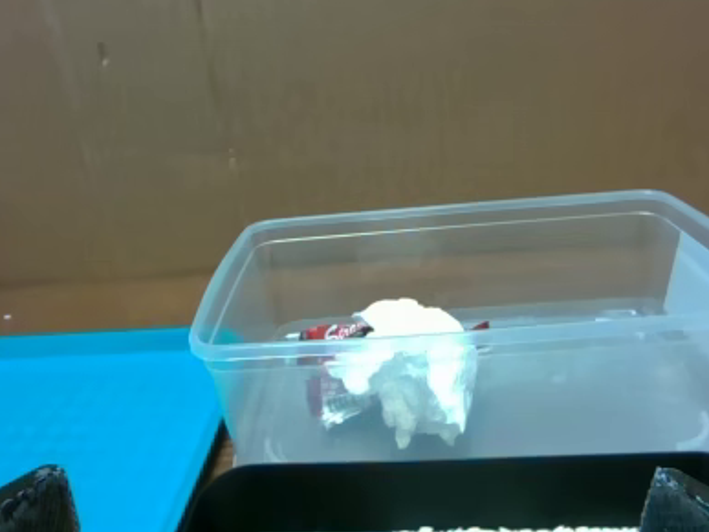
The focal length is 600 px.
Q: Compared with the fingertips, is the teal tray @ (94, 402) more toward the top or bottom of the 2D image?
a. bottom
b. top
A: b. top
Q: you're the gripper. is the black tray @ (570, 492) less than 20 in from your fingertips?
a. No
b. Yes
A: b. Yes
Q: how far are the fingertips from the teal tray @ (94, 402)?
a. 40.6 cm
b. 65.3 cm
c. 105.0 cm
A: a. 40.6 cm
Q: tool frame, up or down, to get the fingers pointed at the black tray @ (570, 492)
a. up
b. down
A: b. down
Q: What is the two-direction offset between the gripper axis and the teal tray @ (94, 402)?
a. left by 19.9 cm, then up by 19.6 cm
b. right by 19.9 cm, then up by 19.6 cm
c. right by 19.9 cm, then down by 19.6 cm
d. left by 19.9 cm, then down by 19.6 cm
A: d. left by 19.9 cm, then down by 19.6 cm
